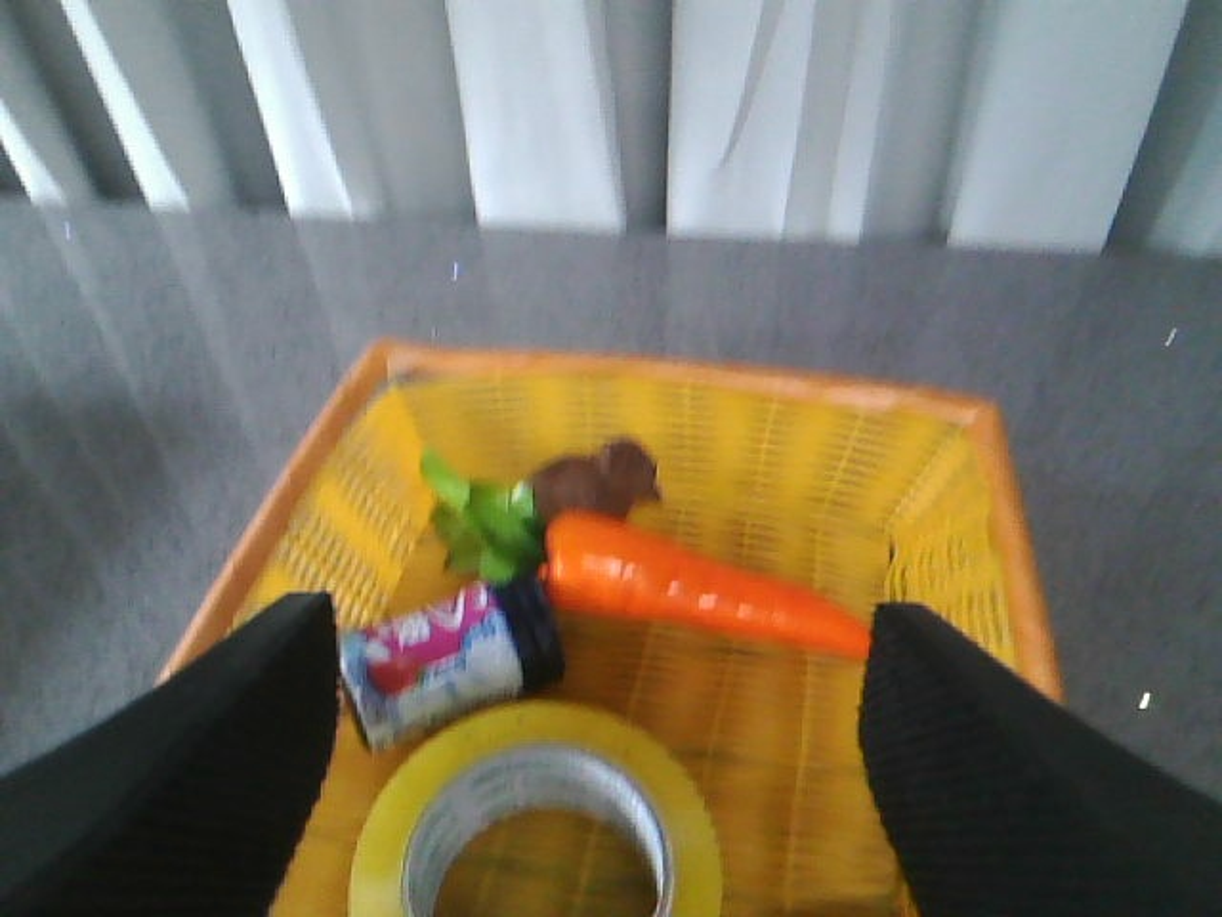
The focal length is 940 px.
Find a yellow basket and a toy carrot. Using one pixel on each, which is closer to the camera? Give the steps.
Yellow basket: pixel (867, 491), depth ~ 43.6 cm
Toy carrot: pixel (608, 568), depth ~ 36.6 cm
Depths: 36.6 < 43.6
Closer to the camera: toy carrot
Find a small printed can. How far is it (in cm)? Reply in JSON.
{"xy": [482, 648], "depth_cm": 35.0}
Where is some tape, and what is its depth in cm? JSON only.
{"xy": [516, 759], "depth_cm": 31.5}
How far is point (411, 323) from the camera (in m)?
0.572
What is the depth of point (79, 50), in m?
0.640
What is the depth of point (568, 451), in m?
0.446
